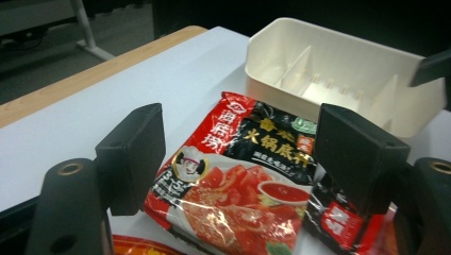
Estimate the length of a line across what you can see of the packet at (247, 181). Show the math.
Actual size ≈ 13.8 cm
Edges: (175, 152), (305, 205)
Size in pixels = √((305 − 175)² + (205 − 152)²) = 140 px
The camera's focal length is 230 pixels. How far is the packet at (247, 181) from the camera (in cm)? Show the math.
Depth = focal length × actual size / size in pixels = 230 × 13.8 / 140 = 22.7 cm
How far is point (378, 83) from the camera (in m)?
0.361
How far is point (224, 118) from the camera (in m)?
0.283
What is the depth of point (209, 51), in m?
0.468
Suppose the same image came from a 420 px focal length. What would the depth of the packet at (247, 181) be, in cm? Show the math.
Depth = focal length × actual size / size in pixels = 420 × 13.8 / 140 = 41.4 cm
